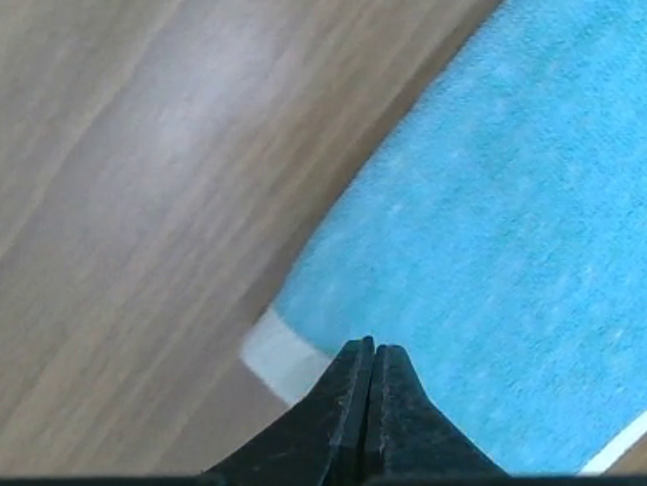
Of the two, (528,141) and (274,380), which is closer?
(528,141)

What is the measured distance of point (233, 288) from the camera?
7.62 inches

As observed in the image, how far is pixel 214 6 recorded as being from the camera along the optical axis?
0.565 feet

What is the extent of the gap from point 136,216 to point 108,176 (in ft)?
0.040

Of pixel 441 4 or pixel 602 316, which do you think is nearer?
pixel 441 4

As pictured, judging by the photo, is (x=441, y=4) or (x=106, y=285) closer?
(x=441, y=4)

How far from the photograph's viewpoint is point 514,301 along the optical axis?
0.191m

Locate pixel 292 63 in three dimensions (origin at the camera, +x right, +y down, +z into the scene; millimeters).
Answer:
(-7, -45, 176)

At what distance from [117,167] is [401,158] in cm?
7.4

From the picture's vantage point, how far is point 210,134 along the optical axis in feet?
0.595

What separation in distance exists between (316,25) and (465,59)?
3.9cm

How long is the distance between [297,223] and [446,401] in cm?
6.8

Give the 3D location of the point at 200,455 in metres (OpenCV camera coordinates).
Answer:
(-0.037, 0.065, 0.209)

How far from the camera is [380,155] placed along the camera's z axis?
0.181 meters

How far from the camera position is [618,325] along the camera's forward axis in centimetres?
19.6

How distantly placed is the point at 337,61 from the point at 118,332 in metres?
0.097

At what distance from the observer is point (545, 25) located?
17.0cm

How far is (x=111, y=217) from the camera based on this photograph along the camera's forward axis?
18.8 cm

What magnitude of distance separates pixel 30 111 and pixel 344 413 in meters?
0.125

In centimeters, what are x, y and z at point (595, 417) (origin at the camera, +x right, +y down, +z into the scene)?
(8.6, 5.5, 20.3)

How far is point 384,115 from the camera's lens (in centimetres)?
17.9
